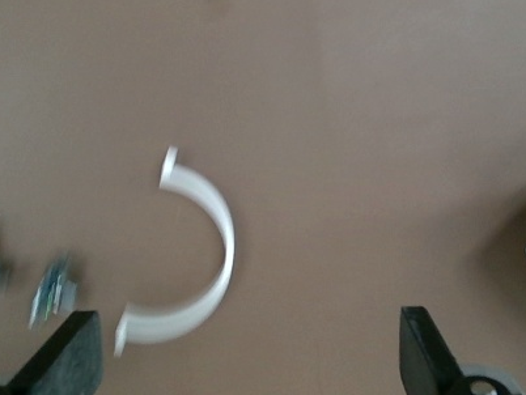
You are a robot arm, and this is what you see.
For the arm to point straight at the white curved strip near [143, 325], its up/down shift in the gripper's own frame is 16.6 cm down.
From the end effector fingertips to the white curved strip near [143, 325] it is 39.6 cm.
